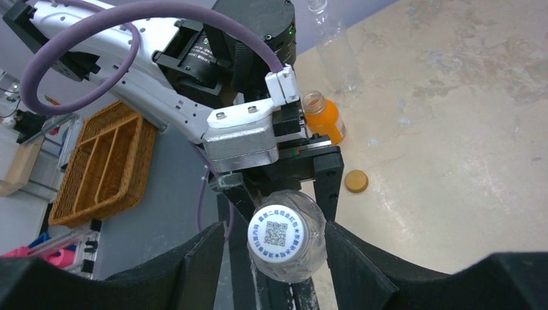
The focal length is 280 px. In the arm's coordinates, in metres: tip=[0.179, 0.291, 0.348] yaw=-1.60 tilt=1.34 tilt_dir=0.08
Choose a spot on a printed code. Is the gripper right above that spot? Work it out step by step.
Printed code: pixel (276, 229)
Spot straight below the gripper: (274, 227)
Gap right in the image ≈ 0.003 m
Gap up in the image ≈ -0.003 m
Image right, in the arm's axes = (cos(yaw), sin(yaw)) = (cos(-1.60), sin(-1.60)) = (-0.029, -1.000)
Image up, in the arm's axes = (-sin(yaw), cos(yaw)) = (1.000, -0.029)
Move = gap right * image right + gap up * image up = 0.003 * (-0.029, -1.000) + (-0.003) * (1.000, -0.029) = (-0.003, -0.003) m
Target = tip + move = (0.179, 0.291) + (-0.003, -0.003) = (0.176, 0.288) m
Distance to move = sqrt((-0.003)^2 + (-0.003)^2) = 0.004 m
Lined up (within 0.02 m)? 0.004 < 0.02, so yes
